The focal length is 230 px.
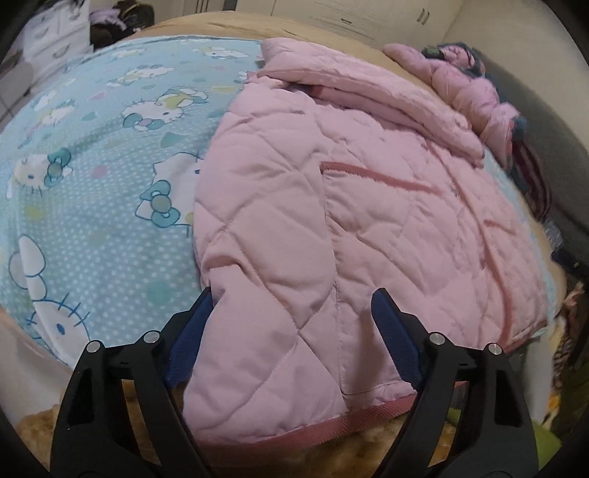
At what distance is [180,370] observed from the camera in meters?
0.07

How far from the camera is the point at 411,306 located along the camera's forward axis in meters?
0.13

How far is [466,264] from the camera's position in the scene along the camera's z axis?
16.5cm

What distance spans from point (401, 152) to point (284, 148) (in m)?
0.16

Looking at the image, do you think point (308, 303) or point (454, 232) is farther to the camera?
point (454, 232)

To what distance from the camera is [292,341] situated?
99 mm

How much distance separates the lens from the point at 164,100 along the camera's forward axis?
0.21m

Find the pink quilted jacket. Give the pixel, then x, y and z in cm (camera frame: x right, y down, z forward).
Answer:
[368,220], at (5.1, -0.9, 14.9)

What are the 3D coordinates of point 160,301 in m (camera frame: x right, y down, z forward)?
(-0.078, 0.039, 0.111)

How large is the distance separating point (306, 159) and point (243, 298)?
112mm

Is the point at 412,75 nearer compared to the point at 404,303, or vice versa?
the point at 404,303

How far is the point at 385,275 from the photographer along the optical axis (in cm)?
13.2

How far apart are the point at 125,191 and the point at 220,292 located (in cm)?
11.4

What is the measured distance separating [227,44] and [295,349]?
0.62 meters

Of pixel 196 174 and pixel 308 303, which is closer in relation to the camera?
pixel 308 303

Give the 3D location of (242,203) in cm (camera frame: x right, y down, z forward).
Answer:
(-3.0, -1.8, 12.8)

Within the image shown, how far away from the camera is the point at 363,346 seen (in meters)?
0.11

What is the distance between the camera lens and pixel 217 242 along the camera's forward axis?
0.368ft
